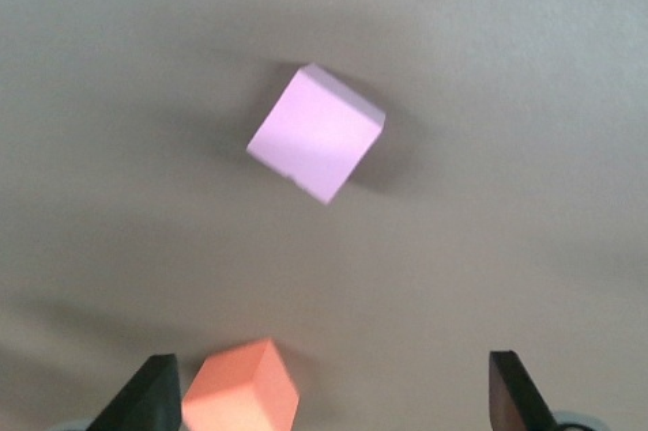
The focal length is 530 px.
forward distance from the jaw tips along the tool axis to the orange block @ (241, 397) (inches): 7.8
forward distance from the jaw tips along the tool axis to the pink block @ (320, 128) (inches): 6.7
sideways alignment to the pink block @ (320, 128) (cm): left by 1.9
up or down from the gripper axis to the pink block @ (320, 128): up
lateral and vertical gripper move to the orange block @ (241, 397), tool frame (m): left by 0.080, then down by 0.128
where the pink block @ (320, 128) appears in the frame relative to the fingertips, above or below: above
